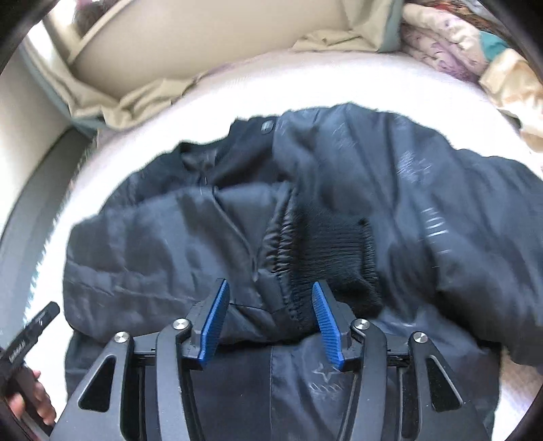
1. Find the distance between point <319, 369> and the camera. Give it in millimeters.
98 mm
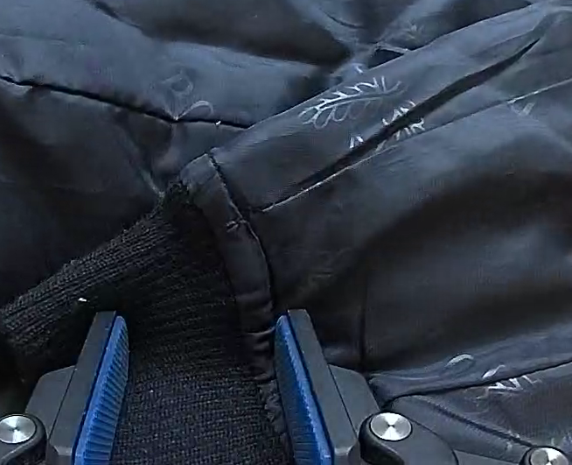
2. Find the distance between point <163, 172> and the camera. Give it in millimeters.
115 mm
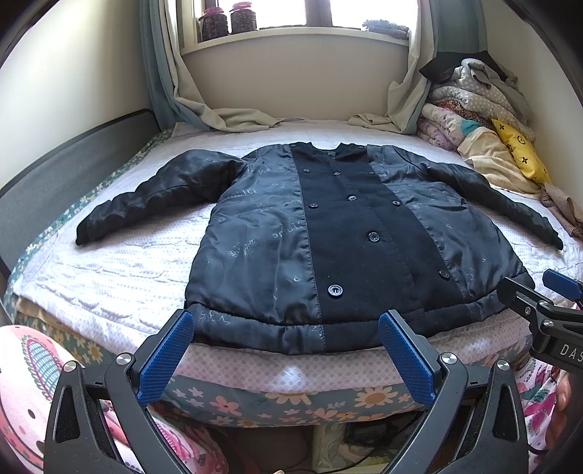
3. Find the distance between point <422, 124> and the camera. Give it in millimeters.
781 mm
